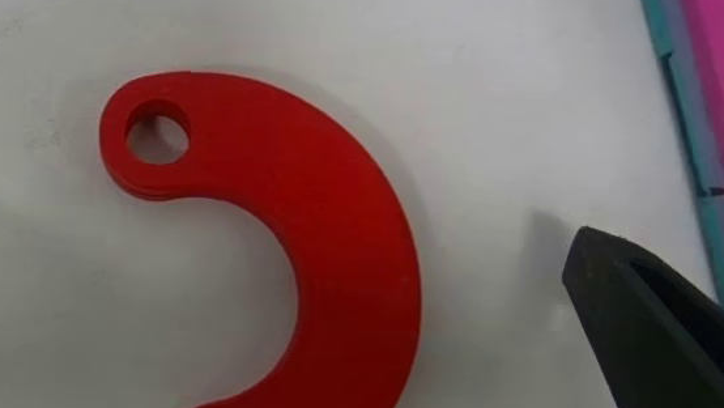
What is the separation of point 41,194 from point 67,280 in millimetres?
15

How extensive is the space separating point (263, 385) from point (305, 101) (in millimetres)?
44

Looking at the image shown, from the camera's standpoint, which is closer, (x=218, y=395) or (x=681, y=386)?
(x=681, y=386)

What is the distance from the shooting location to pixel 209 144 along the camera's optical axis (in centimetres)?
12.9

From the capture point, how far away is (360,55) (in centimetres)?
14.5

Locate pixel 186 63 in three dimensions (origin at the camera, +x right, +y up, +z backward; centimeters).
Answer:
(-2.9, 2.3, -13.8)

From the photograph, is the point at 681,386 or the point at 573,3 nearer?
the point at 681,386

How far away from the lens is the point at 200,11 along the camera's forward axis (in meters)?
0.141

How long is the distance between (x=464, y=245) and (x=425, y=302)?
1.1 cm

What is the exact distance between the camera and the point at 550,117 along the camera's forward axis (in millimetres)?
150

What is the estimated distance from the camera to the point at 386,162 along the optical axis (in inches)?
5.61

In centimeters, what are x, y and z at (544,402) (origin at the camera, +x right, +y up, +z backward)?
(2.8, -3.2, -14.1)

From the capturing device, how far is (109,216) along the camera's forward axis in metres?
0.131

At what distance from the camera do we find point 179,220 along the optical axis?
0.436 feet

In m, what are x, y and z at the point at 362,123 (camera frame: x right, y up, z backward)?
(-0.001, 0.013, -0.143)

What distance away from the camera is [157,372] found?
12.8 centimetres

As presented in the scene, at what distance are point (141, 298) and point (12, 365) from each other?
0.90 inches

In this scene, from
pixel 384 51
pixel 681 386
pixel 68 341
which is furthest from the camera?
pixel 384 51

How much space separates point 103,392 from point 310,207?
43 mm

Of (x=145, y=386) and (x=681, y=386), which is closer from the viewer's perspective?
(x=681, y=386)

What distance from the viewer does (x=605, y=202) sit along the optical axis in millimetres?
150

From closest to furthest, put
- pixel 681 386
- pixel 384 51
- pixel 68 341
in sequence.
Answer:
pixel 681 386, pixel 68 341, pixel 384 51
